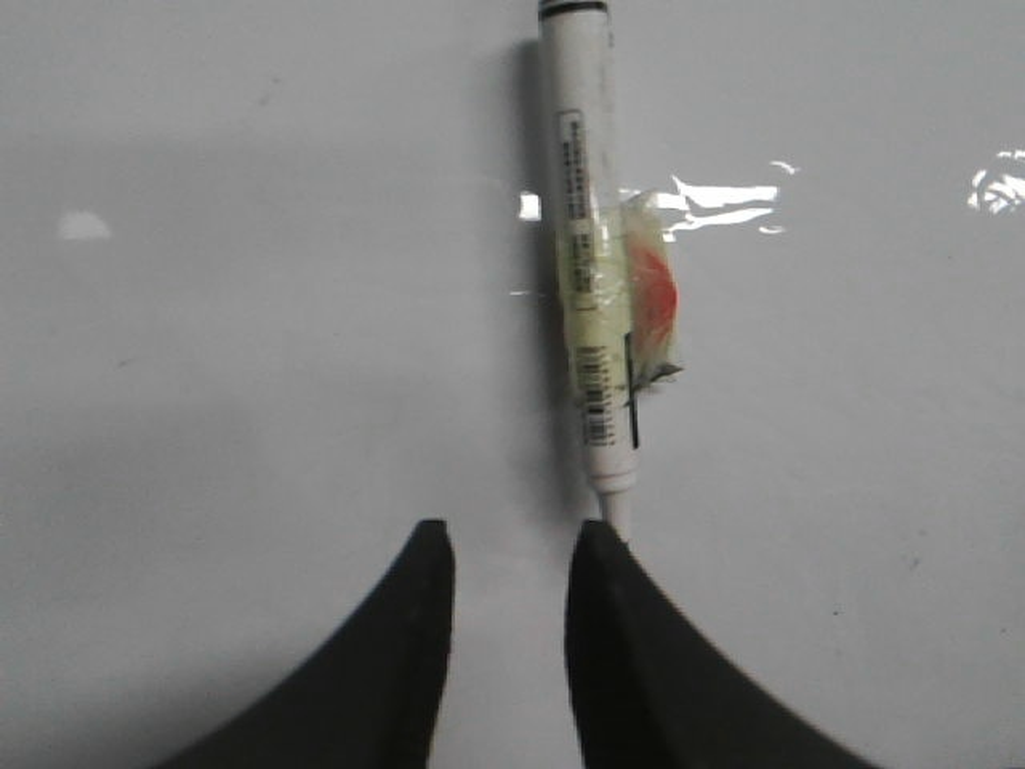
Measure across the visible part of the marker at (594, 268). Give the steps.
Actual span ≈ 1.6 cm
Opposite edges: (558, 271), (627, 266)
Span in the image = sqrt((627 - 558)^2 + (271 - 266)^2) = 69 px
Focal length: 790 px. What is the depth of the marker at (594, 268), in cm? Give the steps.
Depth = focal length * actual span / span in the image = 790 * 1.6 / 69 = 18.3 cm
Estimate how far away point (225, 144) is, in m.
0.190
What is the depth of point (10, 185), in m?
0.188
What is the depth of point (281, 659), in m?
0.213
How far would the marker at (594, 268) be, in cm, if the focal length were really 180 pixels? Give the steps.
Depth = focal length * actual span / span in the image = 180 * 1.6 / 69 = 4.2 cm
